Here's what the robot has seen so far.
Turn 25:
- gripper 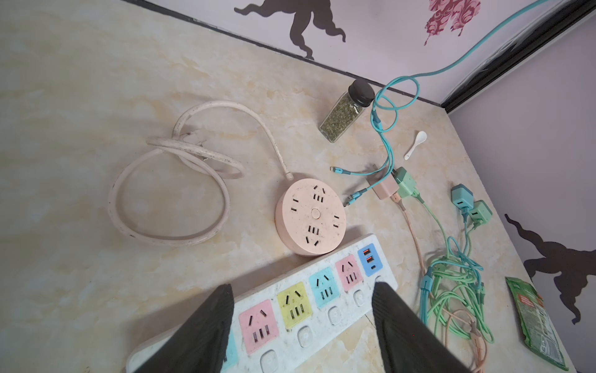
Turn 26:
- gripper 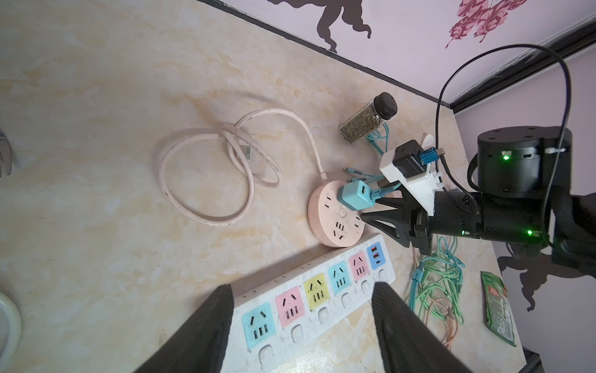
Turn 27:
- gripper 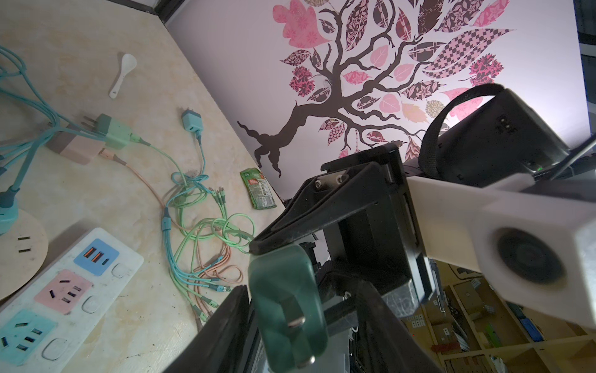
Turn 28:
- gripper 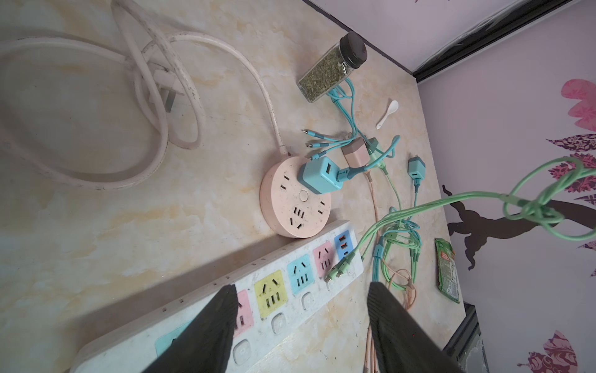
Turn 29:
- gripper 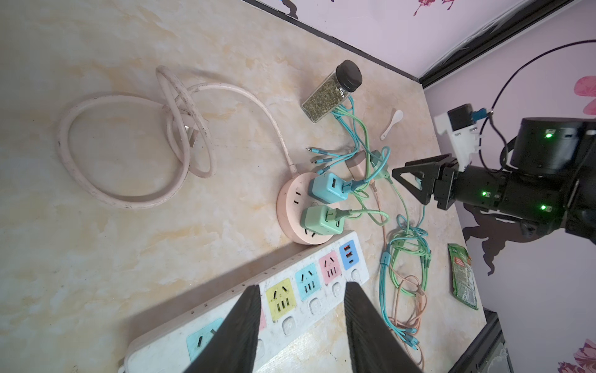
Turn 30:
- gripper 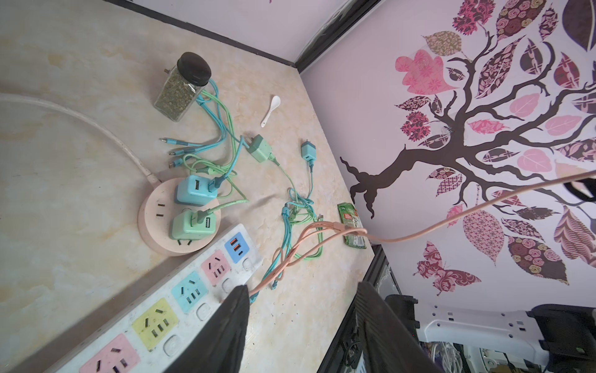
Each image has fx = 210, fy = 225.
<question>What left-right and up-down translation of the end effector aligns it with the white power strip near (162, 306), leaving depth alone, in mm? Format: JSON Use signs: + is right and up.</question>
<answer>{"right_mm": -158, "up_mm": -144}</answer>
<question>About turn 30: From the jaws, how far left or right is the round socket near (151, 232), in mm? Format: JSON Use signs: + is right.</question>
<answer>{"right_mm": -182}</answer>
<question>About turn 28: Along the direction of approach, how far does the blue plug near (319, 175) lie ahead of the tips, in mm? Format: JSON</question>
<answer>{"result_mm": 155}</answer>
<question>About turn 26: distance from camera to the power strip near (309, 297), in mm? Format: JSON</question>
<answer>{"result_mm": 276}</answer>
